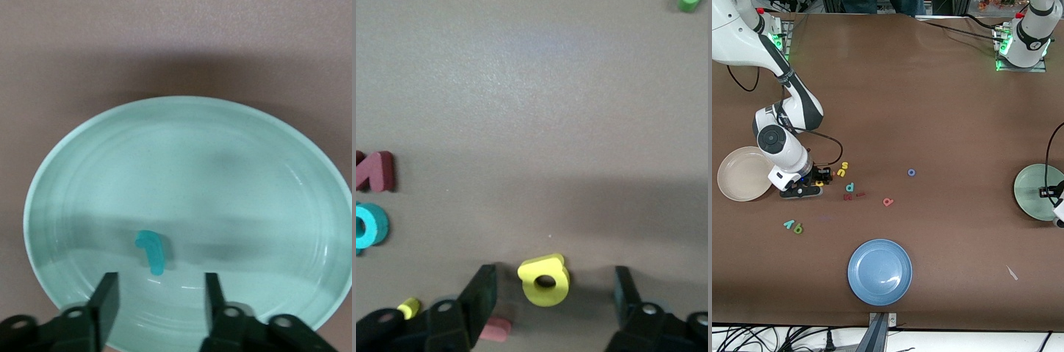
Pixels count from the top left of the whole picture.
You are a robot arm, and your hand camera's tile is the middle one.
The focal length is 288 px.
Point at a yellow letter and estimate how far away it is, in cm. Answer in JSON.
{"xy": [546, 280], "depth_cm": 15.5}
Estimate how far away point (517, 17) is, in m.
0.14
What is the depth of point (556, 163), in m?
0.15
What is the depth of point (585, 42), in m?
0.14
